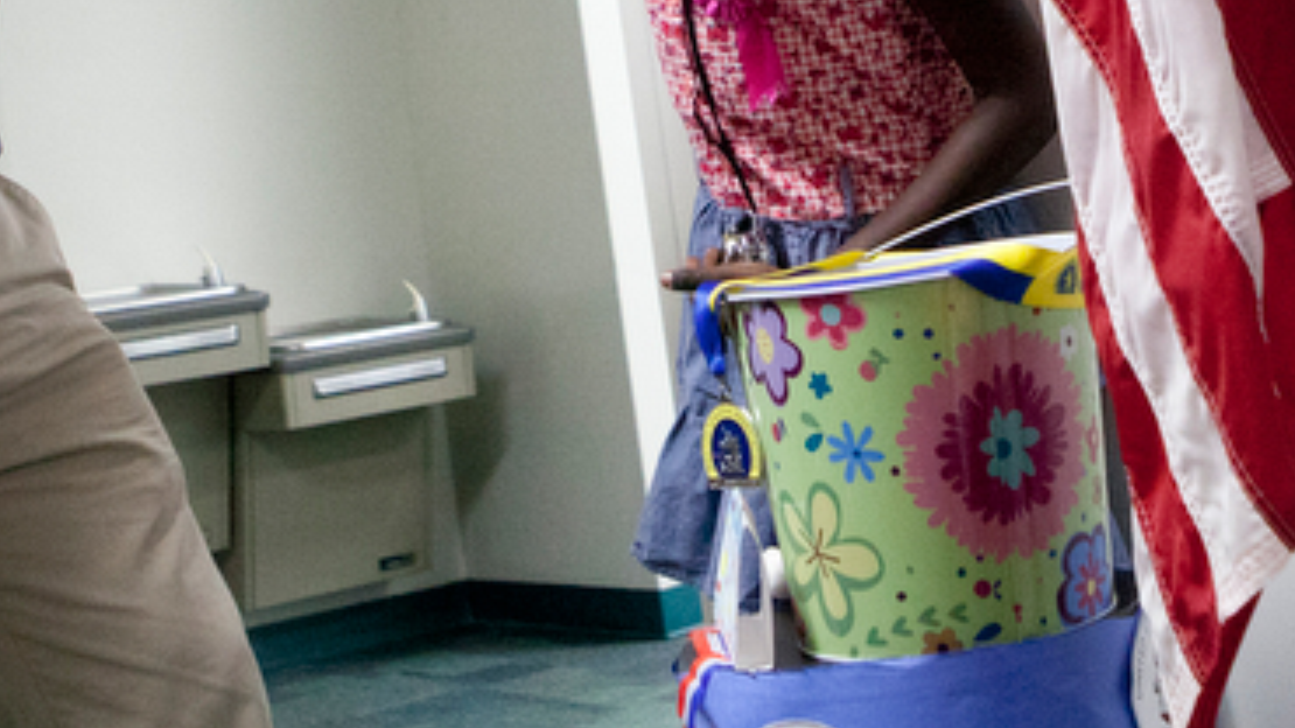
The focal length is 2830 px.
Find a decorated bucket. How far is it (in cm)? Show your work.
Location: (929, 446)
Opposite edges: (876, 253), (988, 642)
Size in pixels = √((988 - 876)² + (642 - 253)²) = 405 px
Physical size ≈ 25.1 cm
Distance from the camera = focal length · physical size / size in pixels = 2830 · 25.1 / 405 = 175.4 cm
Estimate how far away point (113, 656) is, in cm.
179.9
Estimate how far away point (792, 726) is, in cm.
174.4
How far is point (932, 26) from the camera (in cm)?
196.8
